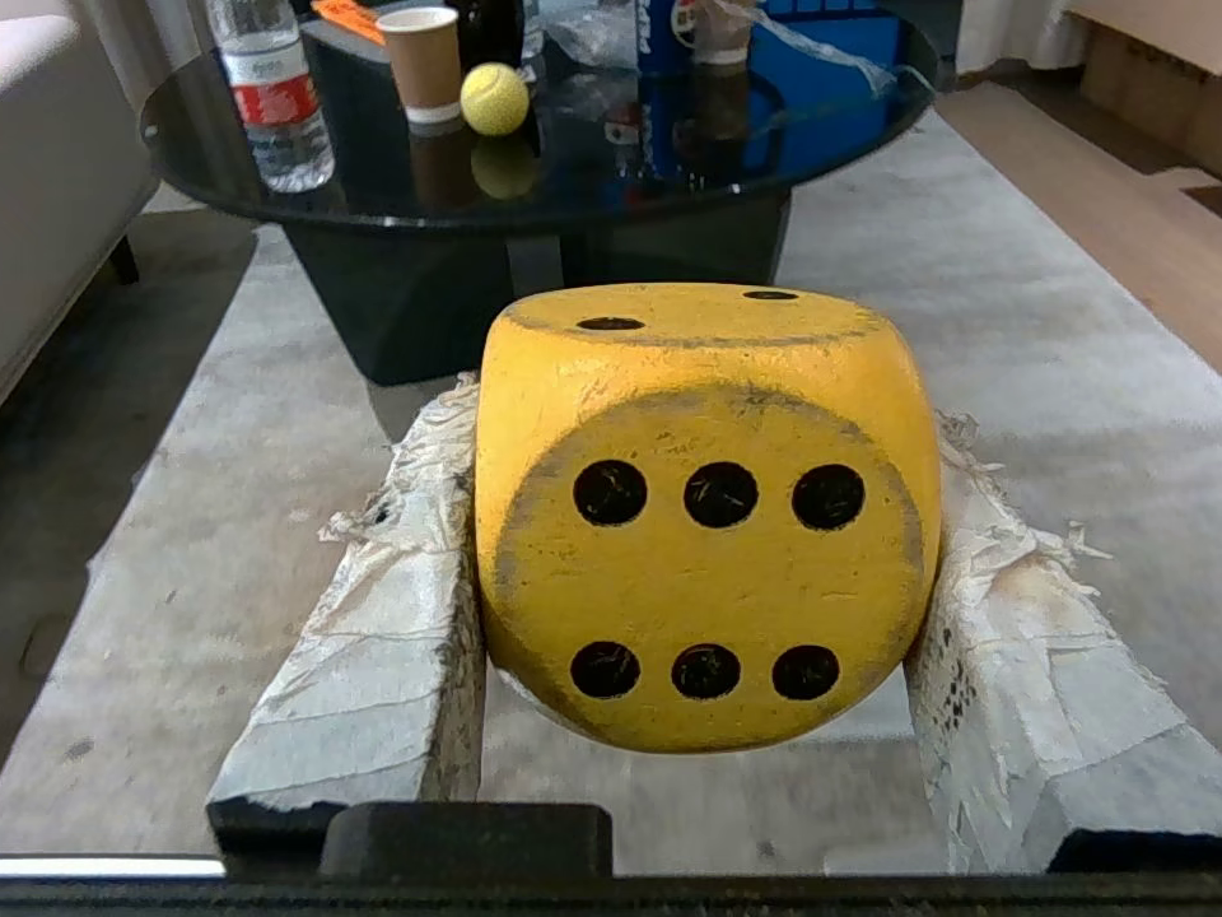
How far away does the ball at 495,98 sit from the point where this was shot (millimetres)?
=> The ball at 495,98 sits about 773 millimetres away.
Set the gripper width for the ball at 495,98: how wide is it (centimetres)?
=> 6.7 centimetres or so.
